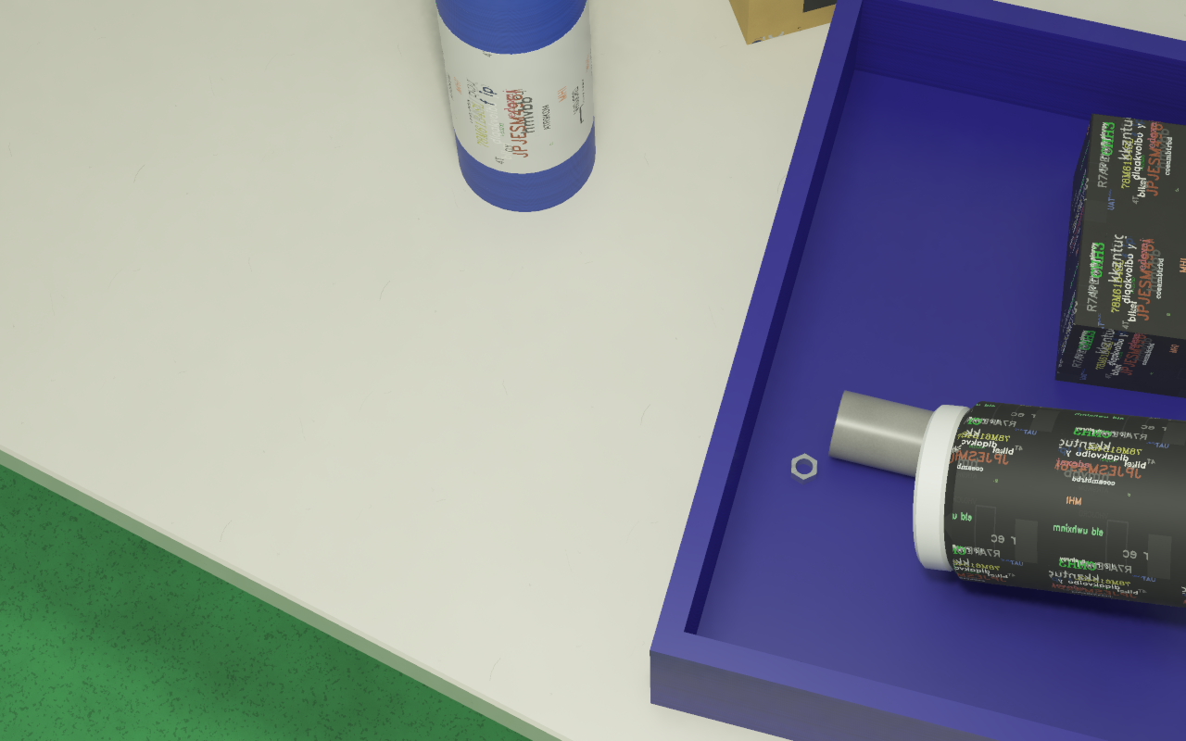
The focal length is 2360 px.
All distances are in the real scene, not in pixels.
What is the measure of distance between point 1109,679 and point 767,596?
171 millimetres

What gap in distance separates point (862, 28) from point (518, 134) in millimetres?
207

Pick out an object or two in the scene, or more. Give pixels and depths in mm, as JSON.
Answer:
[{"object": "nut", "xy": [807, 461], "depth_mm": 1205}]

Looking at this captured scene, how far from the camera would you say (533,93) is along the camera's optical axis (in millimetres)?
1183

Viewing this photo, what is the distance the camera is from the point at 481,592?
3.886 ft

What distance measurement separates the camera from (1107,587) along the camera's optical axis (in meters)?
1.09

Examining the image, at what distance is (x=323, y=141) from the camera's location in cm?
130.9

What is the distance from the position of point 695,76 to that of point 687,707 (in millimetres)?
374

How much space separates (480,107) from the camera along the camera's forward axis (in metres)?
1.20

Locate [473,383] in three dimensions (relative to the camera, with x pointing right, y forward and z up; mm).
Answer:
(-63, 1238, -7)

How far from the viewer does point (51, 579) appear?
2.01 meters

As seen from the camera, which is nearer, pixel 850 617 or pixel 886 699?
pixel 886 699

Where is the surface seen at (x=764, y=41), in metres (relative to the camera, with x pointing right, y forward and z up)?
(0.097, 1.332, 0.186)

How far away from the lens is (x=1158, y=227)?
3.916ft

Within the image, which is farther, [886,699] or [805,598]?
[805,598]

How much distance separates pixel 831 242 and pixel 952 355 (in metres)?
0.09

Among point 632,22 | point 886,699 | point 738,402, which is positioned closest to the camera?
point 886,699

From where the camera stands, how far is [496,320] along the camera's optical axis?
1255 millimetres
